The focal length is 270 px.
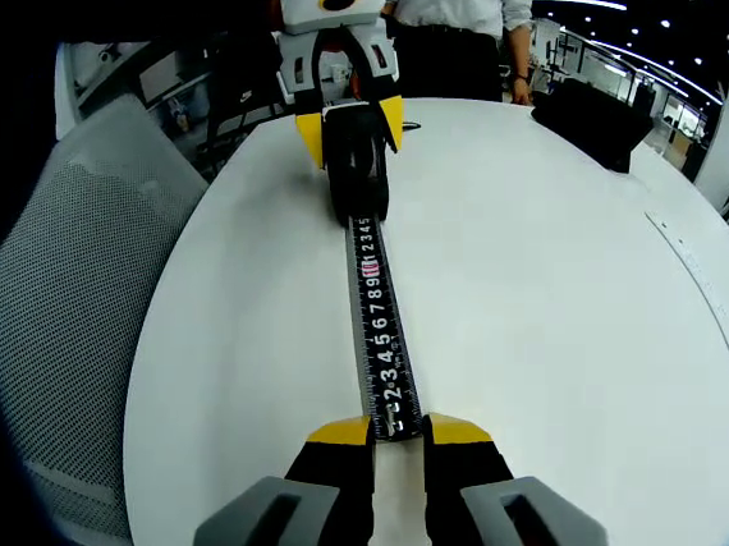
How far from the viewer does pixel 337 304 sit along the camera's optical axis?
172mm

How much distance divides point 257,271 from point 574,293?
0.789ft

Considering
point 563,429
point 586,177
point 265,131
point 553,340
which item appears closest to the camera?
point 563,429

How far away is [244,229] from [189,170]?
0.18 m

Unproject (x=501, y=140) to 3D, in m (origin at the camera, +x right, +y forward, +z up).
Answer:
(0.196, 0.328, 0.201)

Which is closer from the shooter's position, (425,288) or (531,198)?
(425,288)

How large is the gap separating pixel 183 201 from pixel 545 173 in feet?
1.50

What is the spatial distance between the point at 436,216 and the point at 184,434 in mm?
249

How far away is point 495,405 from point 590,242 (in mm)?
182

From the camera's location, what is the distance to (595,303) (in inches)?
5.70

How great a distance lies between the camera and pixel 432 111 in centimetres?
42.2

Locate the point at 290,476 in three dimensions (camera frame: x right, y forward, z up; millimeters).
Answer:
(-23, 60, -57)

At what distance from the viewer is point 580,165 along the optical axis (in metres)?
0.28

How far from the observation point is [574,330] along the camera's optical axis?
13.6 cm

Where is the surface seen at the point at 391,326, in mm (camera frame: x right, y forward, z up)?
(15, 144, -29)

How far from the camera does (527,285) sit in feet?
0.54

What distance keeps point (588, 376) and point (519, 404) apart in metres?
0.05

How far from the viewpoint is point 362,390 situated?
0.13 meters

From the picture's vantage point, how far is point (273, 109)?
87.0 cm

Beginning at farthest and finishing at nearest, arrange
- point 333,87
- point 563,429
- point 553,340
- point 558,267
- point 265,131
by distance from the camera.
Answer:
point 333,87 > point 265,131 > point 558,267 > point 553,340 > point 563,429

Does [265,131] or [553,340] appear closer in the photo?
[553,340]

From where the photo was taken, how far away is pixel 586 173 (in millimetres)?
268

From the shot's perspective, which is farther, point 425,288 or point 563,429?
point 425,288
